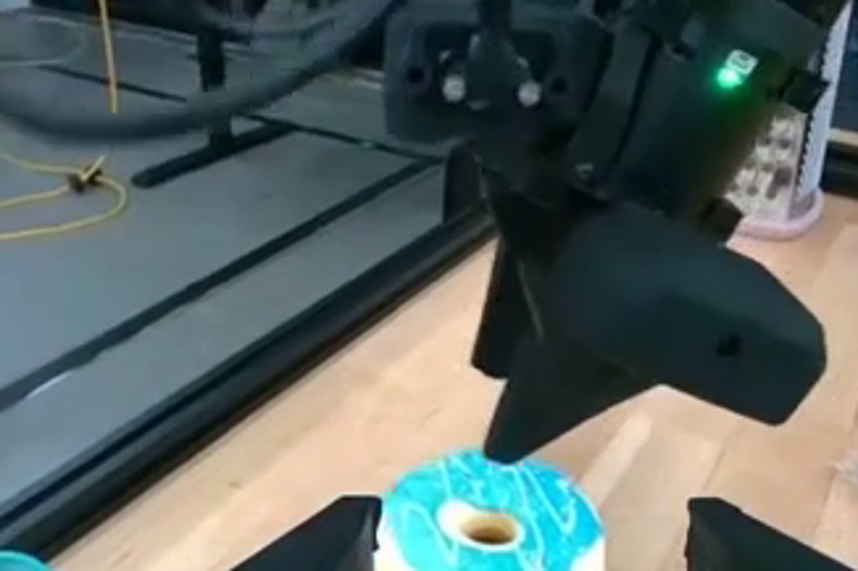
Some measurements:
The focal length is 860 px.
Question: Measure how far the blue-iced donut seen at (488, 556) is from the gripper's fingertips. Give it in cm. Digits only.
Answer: 18.4

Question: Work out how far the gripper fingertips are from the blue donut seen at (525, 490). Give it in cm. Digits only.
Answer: 21.0

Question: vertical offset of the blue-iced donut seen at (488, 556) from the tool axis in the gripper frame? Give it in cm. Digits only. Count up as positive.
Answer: -9.8

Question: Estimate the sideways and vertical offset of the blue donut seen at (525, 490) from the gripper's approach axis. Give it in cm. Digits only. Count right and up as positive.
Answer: [1.8, -9.0]

